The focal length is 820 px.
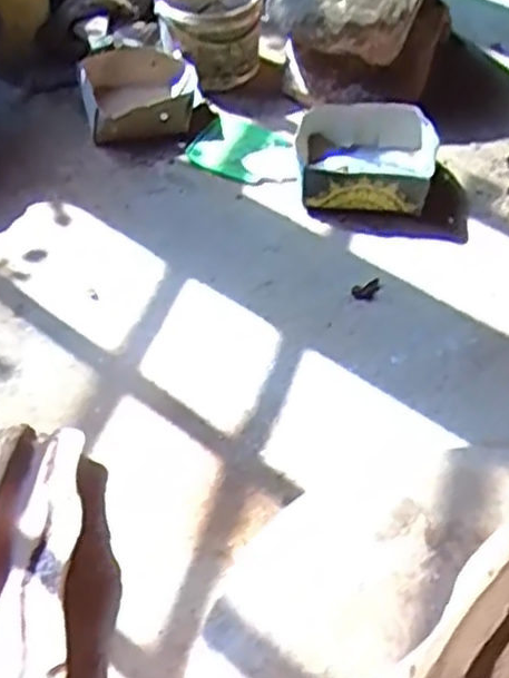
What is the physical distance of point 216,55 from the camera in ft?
4.444

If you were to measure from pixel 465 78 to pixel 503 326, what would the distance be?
60.0cm

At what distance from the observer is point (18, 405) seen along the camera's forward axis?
3.257 feet

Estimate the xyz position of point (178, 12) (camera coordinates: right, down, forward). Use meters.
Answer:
(-0.124, -0.531, 1.332)

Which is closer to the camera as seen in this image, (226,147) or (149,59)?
(226,147)

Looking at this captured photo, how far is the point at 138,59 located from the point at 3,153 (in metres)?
0.285

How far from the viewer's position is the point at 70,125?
1.343 meters

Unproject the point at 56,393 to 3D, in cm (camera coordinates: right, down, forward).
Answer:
(-24.3, 6.7, 99.4)

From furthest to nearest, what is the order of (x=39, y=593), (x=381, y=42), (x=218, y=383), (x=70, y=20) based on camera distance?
(x=70, y=20) > (x=381, y=42) > (x=218, y=383) > (x=39, y=593)

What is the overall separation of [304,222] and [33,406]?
1.573ft

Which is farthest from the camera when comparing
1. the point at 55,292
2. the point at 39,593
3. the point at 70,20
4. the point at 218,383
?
the point at 70,20

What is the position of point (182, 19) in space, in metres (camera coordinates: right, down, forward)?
(-0.119, -0.523, 1.339)

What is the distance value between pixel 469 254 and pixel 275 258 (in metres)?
0.277

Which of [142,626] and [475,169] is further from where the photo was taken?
[475,169]

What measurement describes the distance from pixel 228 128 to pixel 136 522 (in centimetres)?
70.7

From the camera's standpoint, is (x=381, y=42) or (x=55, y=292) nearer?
(x=55, y=292)

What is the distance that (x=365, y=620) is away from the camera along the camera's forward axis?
0.522 m

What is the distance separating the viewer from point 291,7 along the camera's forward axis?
4.138 feet

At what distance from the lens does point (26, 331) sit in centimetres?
105.0

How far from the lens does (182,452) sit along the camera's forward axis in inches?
37.05

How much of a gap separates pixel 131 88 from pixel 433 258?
621 millimetres

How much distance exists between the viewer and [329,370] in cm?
101.8

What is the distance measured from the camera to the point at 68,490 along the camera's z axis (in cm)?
85.4
